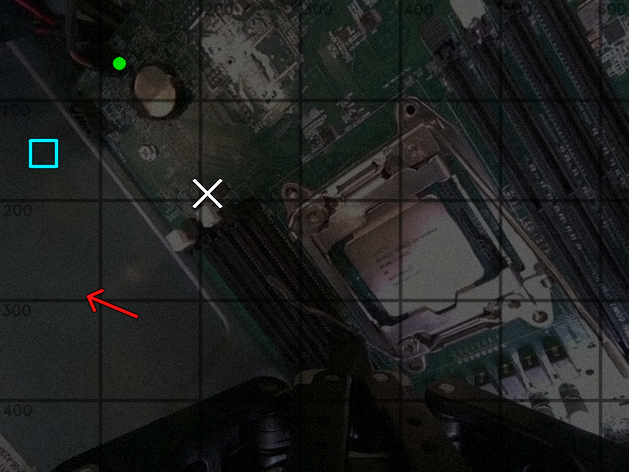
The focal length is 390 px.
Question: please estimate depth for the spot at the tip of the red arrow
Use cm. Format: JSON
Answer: {"value_cm": 13.9}

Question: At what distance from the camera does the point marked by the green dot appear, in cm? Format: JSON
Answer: {"value_cm": 15.7}

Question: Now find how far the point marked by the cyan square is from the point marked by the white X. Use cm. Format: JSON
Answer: {"value_cm": 6.5}

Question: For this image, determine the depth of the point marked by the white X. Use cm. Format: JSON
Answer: {"value_cm": 17.2}

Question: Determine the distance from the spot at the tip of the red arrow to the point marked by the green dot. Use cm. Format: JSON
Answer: {"value_cm": 9.4}

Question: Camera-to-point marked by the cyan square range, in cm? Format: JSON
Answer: {"value_cm": 15.2}

